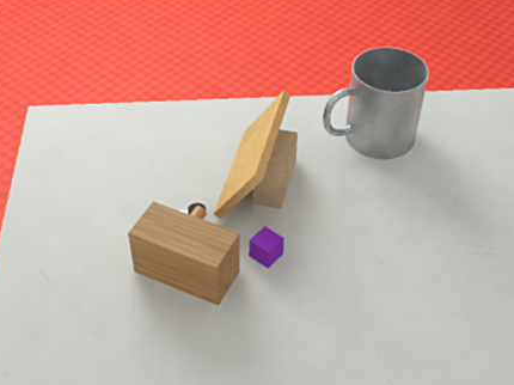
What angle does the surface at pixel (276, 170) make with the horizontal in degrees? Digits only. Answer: 0
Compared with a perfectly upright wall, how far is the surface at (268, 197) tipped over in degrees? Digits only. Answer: 0
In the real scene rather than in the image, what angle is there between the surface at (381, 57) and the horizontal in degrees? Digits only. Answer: 90
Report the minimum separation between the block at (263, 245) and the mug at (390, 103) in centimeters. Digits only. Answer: 17
